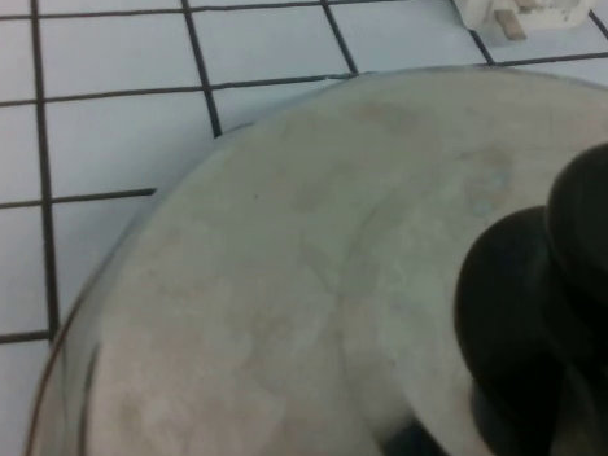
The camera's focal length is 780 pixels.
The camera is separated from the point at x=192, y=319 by 5.7 inches.
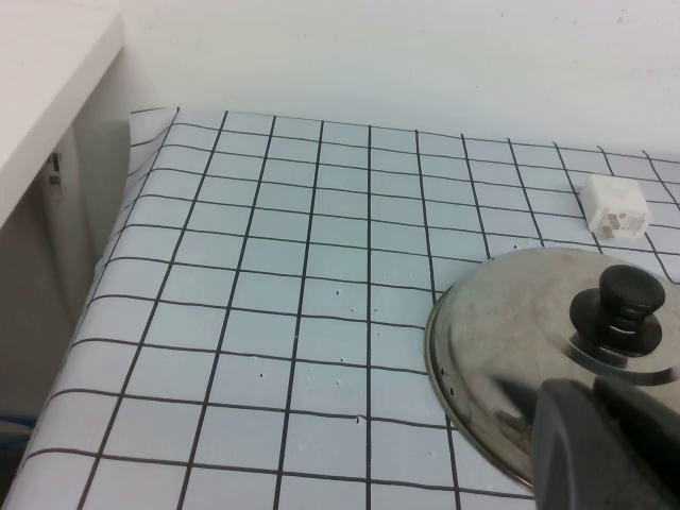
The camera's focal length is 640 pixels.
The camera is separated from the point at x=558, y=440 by 3.8 inches.
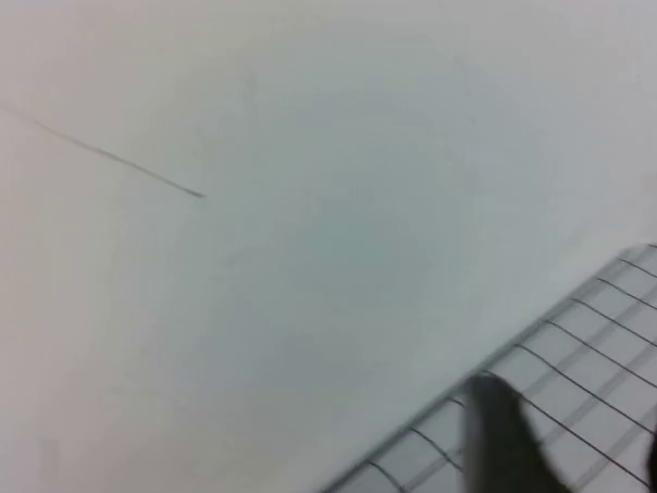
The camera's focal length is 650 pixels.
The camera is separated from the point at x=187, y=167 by 11.7 inches.
